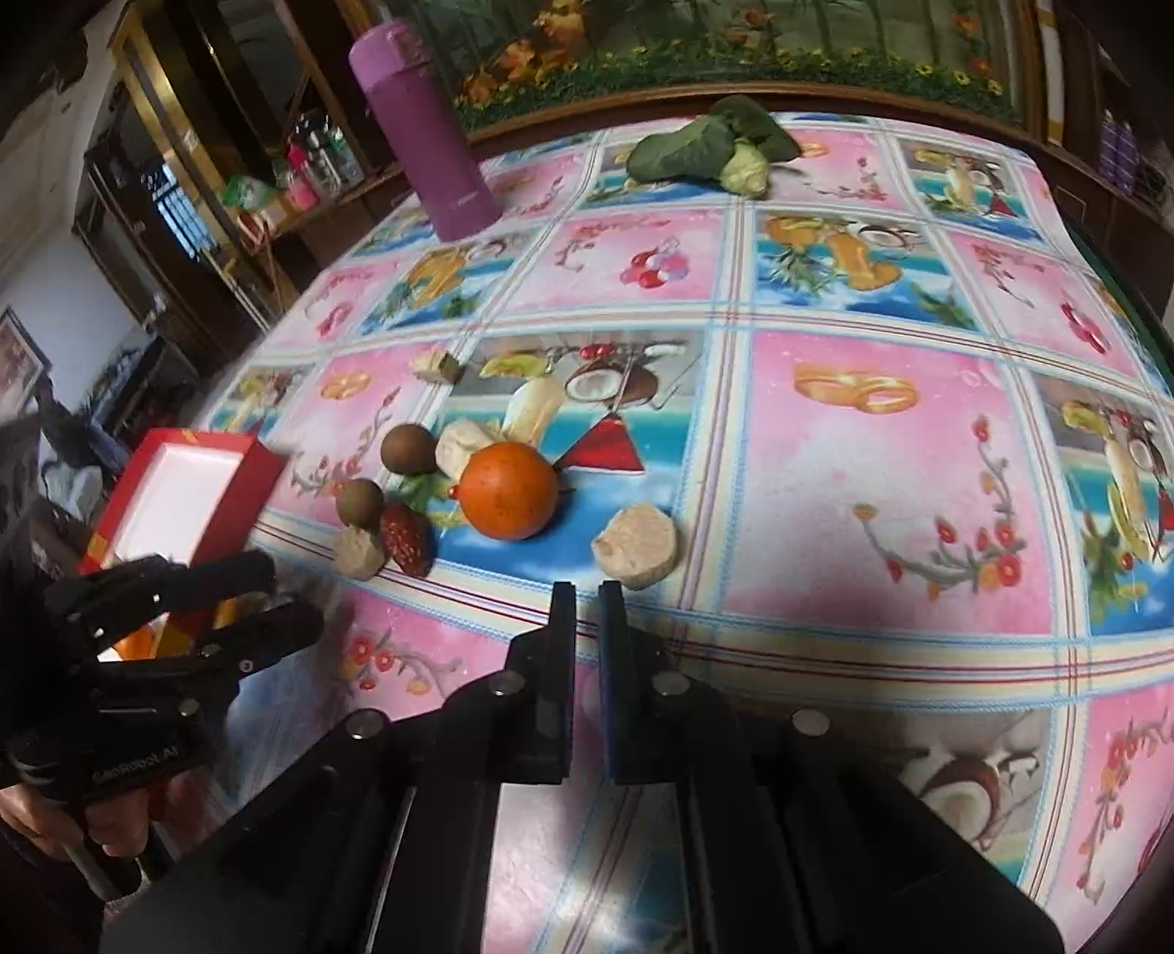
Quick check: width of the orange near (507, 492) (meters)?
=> Probably around 0.033 meters.
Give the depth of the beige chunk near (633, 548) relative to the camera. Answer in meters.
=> The beige chunk near (633, 548) sits about 0.131 meters away.
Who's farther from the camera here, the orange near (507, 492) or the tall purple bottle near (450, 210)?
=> It would be the tall purple bottle.
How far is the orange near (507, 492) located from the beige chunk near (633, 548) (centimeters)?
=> I get 4.3 centimeters.
